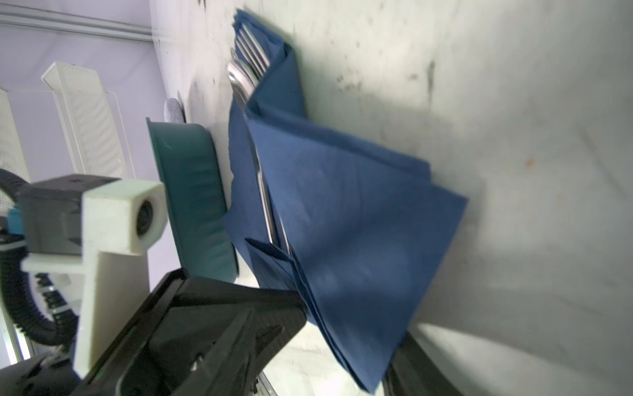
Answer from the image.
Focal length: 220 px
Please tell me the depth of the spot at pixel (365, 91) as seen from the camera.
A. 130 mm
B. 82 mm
B
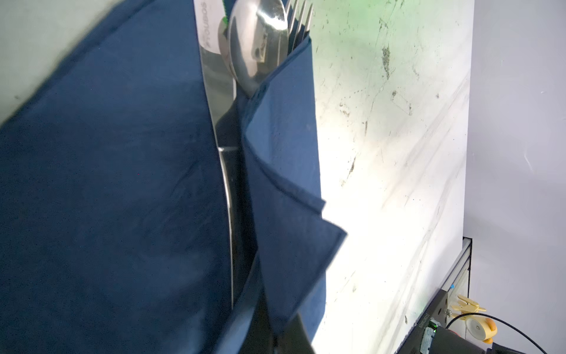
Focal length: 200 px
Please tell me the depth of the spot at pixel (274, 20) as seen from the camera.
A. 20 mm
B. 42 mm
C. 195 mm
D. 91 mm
D
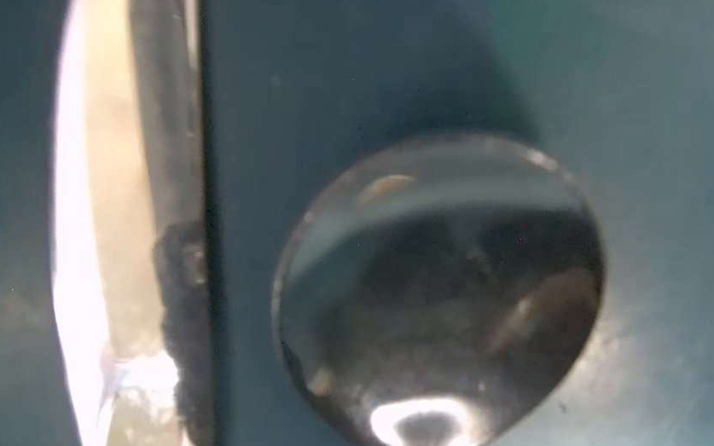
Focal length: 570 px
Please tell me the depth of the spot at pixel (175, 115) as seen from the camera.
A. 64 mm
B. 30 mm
A
